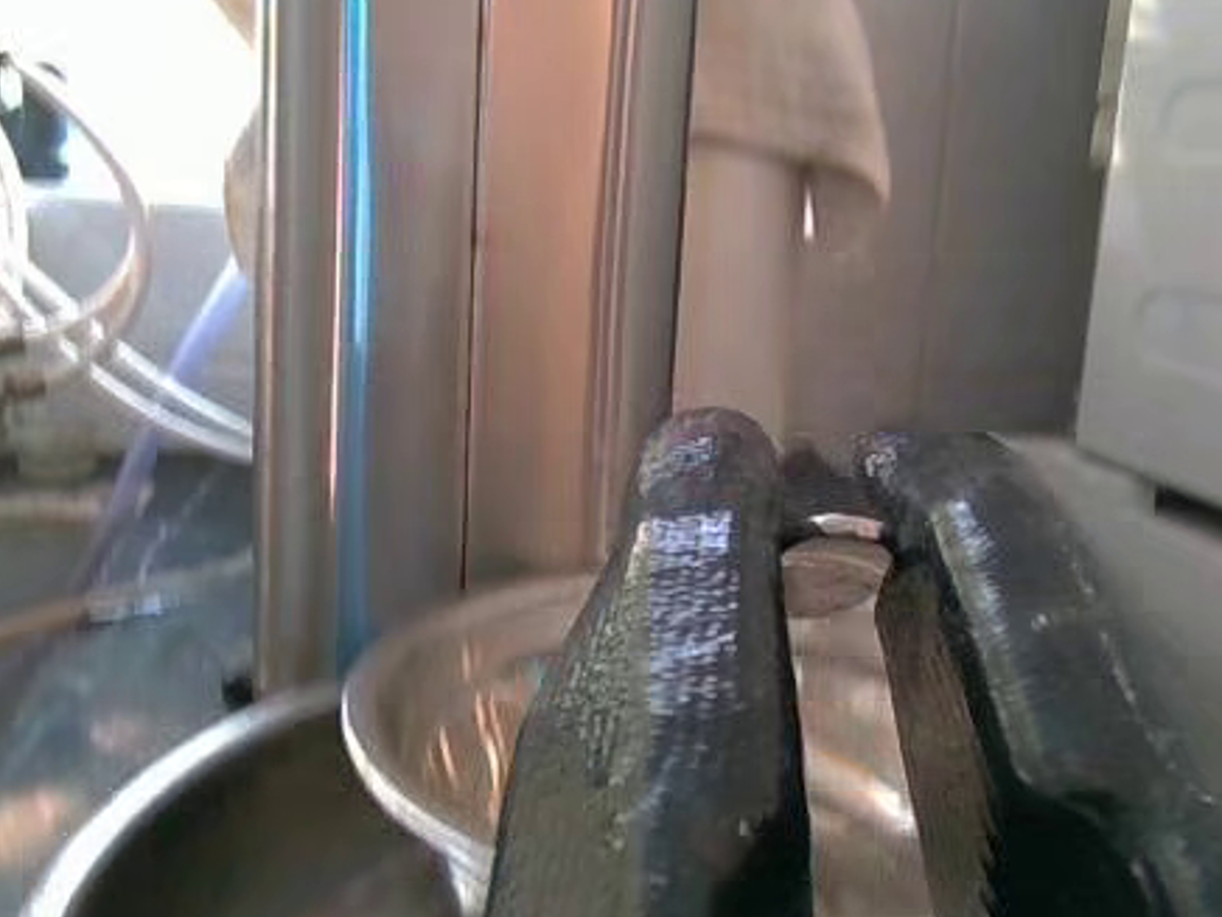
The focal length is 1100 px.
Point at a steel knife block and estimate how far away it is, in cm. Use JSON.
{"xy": [480, 7], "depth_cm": 26.2}
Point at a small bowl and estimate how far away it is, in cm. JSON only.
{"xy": [435, 702], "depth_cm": 22.8}
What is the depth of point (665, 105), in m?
0.280
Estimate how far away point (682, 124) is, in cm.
28.6
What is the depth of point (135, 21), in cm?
54.0
